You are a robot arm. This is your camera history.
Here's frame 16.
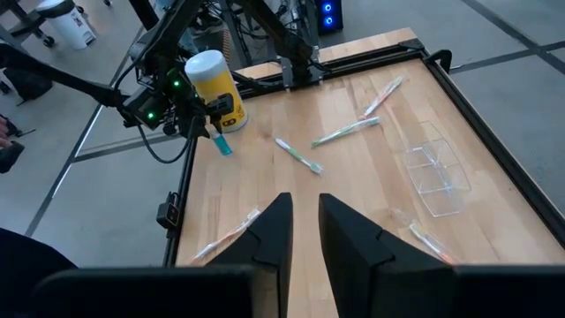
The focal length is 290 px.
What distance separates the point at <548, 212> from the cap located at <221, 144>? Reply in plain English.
It comes to 0.70 m.

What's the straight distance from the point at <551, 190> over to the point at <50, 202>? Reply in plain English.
About 3.12 m.

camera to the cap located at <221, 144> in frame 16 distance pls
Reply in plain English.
Its depth is about 0.77 m.

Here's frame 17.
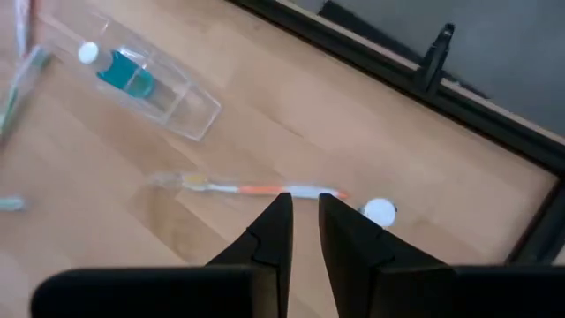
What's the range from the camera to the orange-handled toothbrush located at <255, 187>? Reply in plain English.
Close to 0.32 m.

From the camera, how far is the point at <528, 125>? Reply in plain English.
The depth is 0.27 m.

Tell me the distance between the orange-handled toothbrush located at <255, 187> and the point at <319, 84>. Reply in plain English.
They're about 0.14 m apart.

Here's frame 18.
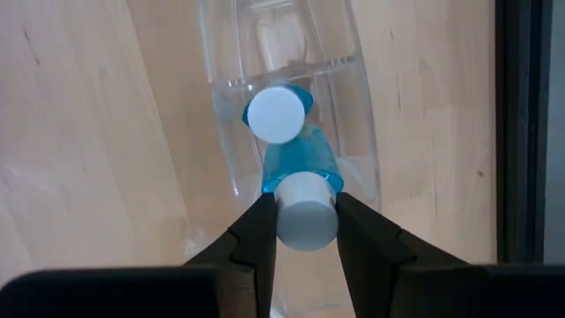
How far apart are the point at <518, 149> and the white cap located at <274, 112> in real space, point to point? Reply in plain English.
Close to 0.19 m.

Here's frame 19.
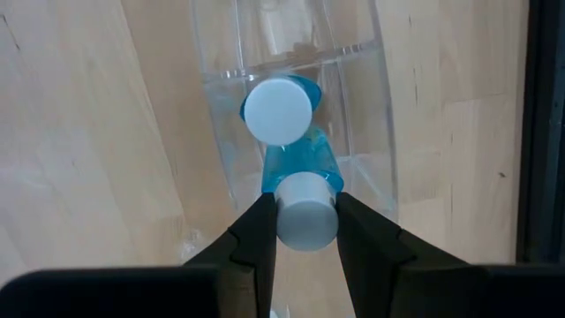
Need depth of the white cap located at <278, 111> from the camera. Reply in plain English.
Depth: 0.09 m.

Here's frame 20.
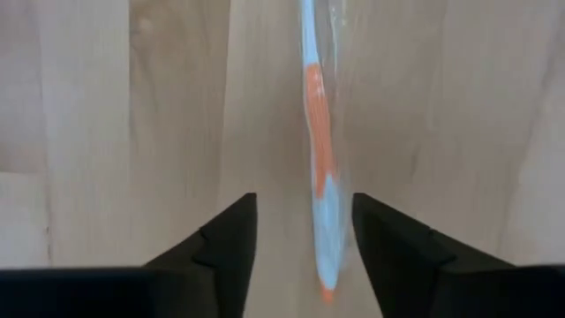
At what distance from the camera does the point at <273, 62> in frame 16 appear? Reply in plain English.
Around 1.05 m.

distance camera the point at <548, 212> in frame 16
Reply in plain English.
It's 0.50 m away.

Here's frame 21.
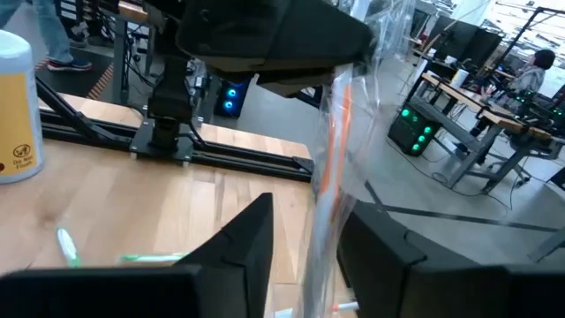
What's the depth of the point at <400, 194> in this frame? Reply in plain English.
The camera is 2.64 m from the point at <400, 194>.

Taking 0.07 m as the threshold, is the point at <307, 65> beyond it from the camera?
Yes

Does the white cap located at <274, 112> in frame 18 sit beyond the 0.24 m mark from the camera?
No

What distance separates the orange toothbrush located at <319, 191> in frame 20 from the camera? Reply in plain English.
I'd say 0.14 m.

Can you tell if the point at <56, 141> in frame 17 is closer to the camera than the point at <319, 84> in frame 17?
No

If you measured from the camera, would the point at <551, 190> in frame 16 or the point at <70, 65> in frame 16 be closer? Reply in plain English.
The point at <551, 190> in frame 16 is closer to the camera.

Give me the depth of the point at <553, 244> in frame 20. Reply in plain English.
It's 0.14 m away.

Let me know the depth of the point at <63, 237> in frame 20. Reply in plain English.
Somewhere near 0.16 m.

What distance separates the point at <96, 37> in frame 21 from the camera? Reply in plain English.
3.01 m, roughly.

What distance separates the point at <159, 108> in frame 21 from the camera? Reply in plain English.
Close to 0.56 m.

